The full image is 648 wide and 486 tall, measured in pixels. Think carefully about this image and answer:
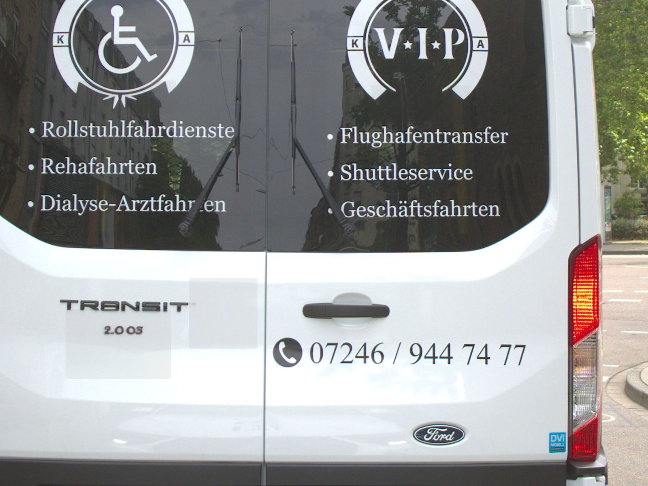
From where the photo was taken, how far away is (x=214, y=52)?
3.90 m

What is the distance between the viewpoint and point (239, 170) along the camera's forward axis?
3769 millimetres

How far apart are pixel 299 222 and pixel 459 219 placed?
17.3 inches

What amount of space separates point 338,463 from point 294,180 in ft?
2.53

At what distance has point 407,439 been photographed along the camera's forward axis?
3719 mm

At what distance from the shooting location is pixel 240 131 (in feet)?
12.3

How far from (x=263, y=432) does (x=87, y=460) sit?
48cm

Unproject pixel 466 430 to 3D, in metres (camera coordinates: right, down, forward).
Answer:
(0.38, 0.50, 3.72)

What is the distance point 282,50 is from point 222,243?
551mm

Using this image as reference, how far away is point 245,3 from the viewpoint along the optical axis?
12.3ft

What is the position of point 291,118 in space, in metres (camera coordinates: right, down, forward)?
(-0.09, -0.34, 3.78)

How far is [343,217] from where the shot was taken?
3.77 m

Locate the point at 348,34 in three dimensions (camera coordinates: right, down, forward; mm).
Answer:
(66, -570, 3812)

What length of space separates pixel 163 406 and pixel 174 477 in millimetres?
196

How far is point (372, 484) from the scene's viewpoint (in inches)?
147

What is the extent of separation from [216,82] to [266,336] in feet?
2.39

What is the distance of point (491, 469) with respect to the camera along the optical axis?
3793 mm

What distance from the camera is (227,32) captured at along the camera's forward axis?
12.5 ft
